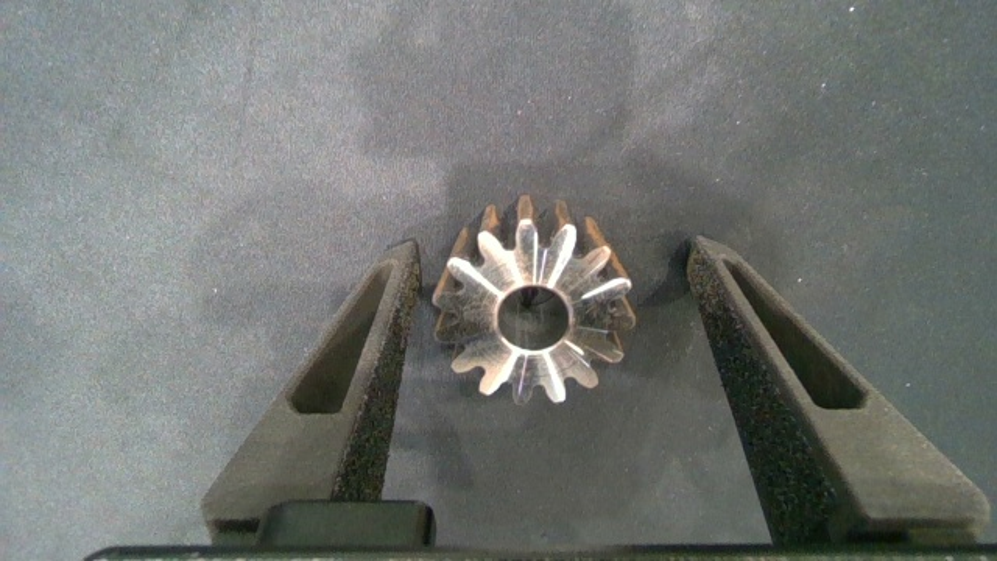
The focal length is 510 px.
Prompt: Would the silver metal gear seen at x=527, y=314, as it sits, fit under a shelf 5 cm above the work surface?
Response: Yes.

